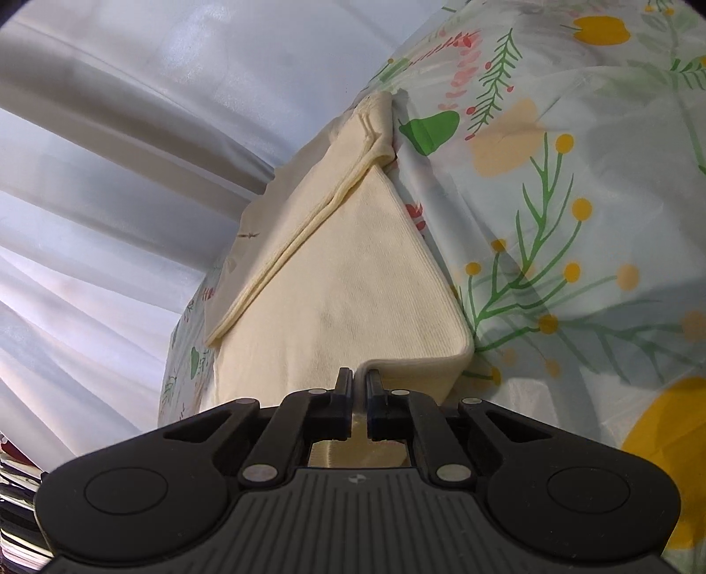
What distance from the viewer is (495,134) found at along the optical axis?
212 millimetres

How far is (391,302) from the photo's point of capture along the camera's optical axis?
0.24m

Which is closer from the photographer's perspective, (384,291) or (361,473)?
(361,473)

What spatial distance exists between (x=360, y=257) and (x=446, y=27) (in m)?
0.33

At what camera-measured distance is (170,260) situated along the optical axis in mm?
718

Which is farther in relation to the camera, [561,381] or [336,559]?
[561,381]

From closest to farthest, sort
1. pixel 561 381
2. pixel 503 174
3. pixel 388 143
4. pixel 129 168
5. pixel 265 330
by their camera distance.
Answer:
pixel 561 381 < pixel 503 174 < pixel 388 143 < pixel 265 330 < pixel 129 168

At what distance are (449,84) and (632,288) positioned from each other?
283 mm

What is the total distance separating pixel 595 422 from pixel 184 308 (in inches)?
37.61

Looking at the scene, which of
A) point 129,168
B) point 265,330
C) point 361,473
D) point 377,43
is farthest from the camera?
point 129,168

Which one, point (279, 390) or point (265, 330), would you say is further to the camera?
point (265, 330)

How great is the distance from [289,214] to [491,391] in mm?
369

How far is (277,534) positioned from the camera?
4.1 cm

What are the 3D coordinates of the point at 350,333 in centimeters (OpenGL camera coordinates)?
(-0.3, -2.9, -26.5)

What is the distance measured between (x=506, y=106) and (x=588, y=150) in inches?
4.21

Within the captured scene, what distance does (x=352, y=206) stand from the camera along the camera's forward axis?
0.33m

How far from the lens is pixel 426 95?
12.19 inches

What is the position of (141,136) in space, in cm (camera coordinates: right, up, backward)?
(-40.2, 30.4, -47.1)

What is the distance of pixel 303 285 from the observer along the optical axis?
0.35m

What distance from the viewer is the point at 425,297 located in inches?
8.65

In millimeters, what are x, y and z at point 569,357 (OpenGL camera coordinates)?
(105, -29, -134)

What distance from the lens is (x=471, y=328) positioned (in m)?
0.19
